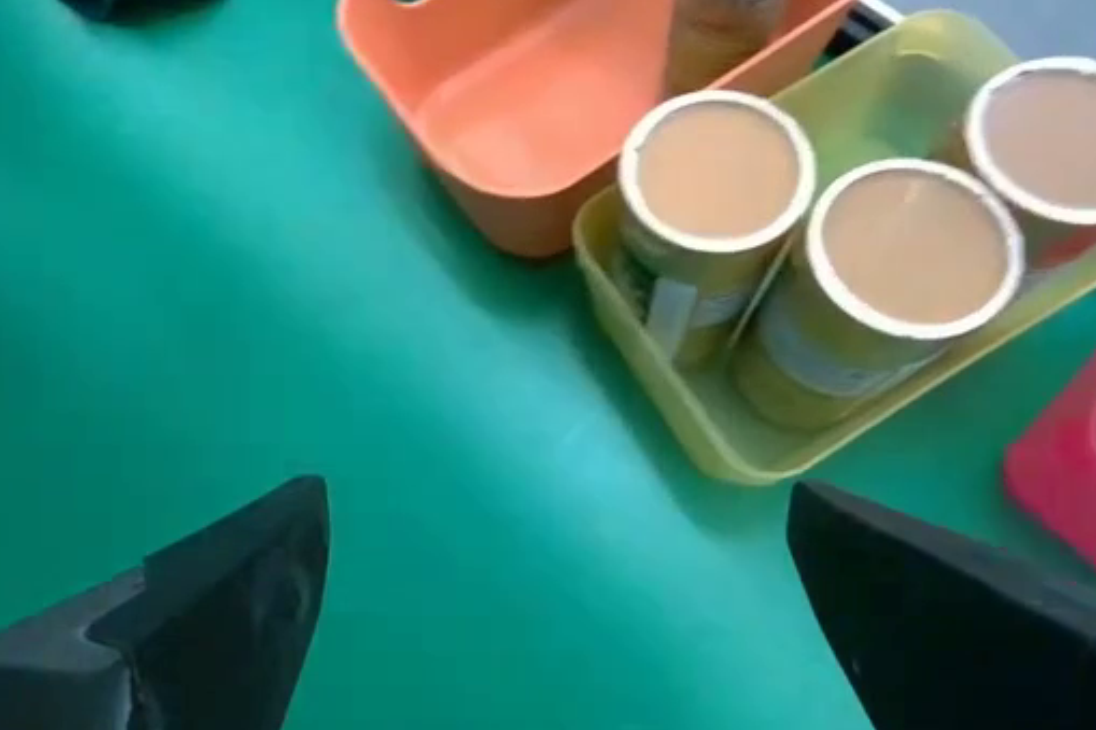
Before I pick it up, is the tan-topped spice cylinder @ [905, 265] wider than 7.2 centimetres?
No.
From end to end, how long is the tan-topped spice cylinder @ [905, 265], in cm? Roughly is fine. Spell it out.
Eleven centimetres.
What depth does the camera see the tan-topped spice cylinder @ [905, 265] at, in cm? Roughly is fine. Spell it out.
Twenty centimetres.
